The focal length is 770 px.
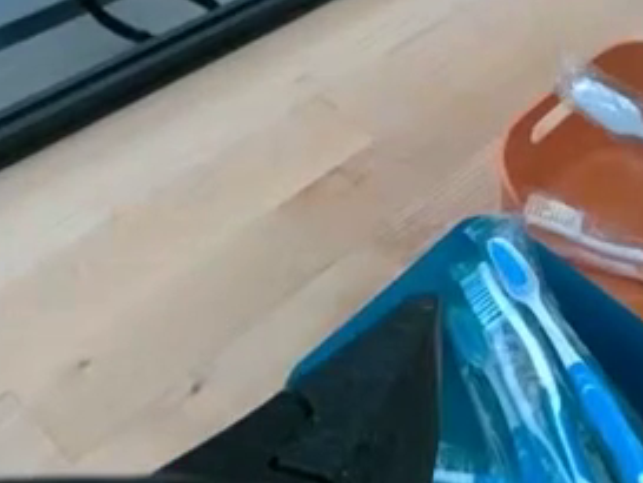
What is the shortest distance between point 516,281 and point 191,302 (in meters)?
0.15

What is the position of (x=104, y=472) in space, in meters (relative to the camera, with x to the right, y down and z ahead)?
(-0.082, 0.090, 0.332)

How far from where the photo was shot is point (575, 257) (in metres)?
0.35

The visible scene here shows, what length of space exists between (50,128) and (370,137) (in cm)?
16.4

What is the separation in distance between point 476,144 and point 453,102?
3.7 centimetres

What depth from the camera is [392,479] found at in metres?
0.08

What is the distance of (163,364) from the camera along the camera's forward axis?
0.36 metres

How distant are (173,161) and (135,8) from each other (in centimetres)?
143.6

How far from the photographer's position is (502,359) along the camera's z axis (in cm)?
29.2

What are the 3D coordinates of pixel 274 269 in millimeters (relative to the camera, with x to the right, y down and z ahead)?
(-21, 13, 389)

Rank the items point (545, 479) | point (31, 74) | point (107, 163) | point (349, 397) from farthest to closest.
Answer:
point (31, 74), point (107, 163), point (545, 479), point (349, 397)

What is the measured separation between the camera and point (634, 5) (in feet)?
1.69

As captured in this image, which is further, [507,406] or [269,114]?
[269,114]

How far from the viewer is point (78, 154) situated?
42.7 centimetres

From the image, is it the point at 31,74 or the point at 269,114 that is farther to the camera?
the point at 31,74

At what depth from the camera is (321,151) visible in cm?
43.3

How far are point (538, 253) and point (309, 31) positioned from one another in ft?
0.80

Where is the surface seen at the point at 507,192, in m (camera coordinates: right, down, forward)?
(0.082, -0.021, 0.329)

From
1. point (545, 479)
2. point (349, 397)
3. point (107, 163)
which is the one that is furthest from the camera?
point (107, 163)

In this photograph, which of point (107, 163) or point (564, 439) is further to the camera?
point (107, 163)

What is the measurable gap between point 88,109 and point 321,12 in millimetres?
159

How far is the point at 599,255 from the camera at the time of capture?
346 millimetres

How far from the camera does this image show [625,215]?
0.40 meters
